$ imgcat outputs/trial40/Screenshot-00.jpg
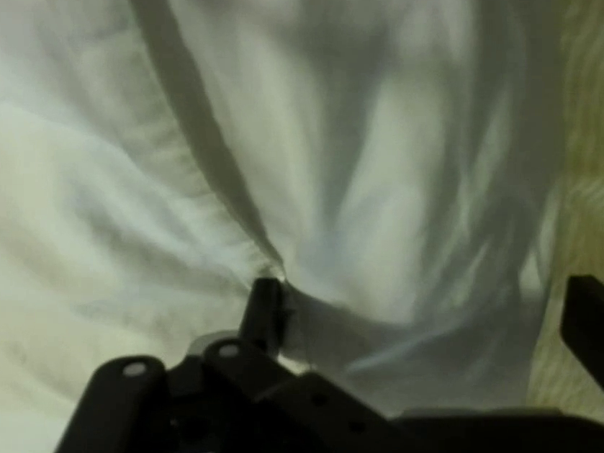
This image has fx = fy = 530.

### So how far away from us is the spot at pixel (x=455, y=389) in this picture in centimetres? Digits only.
15.9

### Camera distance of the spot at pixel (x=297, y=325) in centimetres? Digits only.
15.1

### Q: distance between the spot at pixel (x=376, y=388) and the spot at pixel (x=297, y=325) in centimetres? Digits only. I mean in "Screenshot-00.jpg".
3.2

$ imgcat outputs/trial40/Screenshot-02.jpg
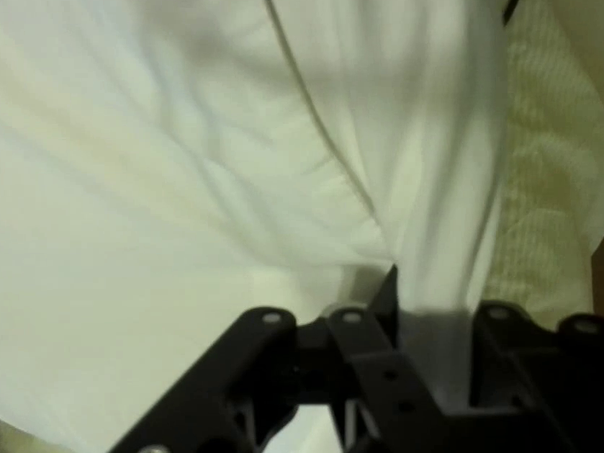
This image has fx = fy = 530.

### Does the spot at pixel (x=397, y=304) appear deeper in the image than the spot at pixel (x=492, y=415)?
Yes.

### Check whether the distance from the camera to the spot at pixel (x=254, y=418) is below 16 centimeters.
Yes.

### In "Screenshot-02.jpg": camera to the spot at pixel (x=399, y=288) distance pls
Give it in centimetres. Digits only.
13.9

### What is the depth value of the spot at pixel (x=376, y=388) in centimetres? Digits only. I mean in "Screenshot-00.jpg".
15.8

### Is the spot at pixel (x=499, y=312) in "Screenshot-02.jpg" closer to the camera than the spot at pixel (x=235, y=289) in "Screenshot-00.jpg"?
Yes.

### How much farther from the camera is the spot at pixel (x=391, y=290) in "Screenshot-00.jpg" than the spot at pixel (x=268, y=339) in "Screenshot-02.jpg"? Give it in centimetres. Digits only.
2.4

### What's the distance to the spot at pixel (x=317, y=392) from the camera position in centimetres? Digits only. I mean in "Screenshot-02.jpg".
12.1

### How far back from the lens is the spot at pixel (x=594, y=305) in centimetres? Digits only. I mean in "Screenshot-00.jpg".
13.9

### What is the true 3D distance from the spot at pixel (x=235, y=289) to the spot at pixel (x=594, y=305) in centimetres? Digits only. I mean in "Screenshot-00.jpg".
9.9

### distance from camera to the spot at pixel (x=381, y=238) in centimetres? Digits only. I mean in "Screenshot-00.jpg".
13.4

